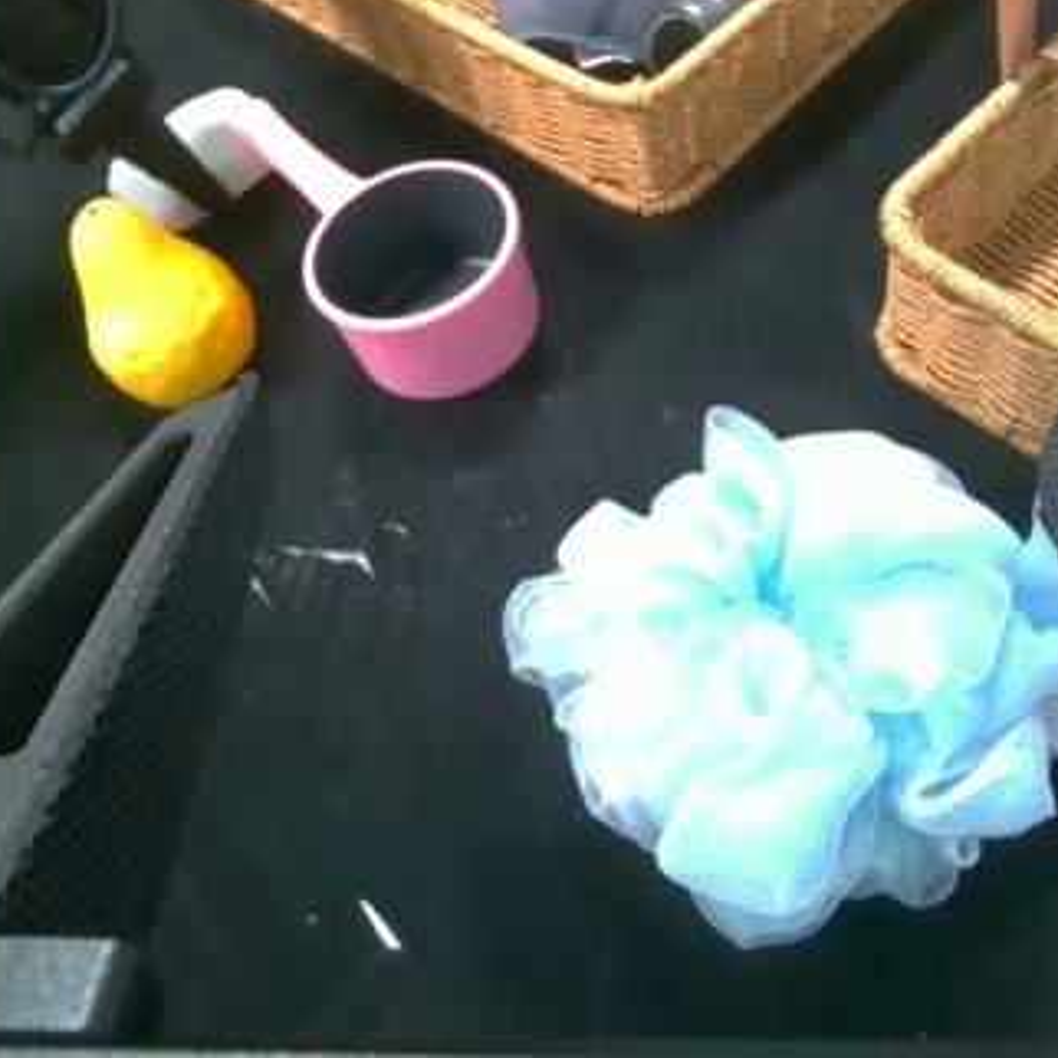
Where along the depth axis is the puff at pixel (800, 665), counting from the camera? About 25.7 cm
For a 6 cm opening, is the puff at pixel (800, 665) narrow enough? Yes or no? No
